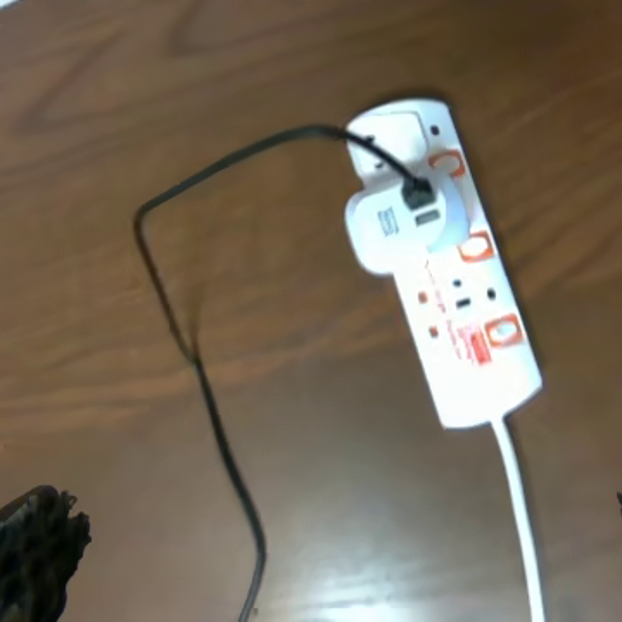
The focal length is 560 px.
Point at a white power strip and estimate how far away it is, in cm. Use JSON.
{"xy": [429, 244], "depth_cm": 31.3}
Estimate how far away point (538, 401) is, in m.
0.35
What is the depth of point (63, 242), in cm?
42.9
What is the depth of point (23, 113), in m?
0.44
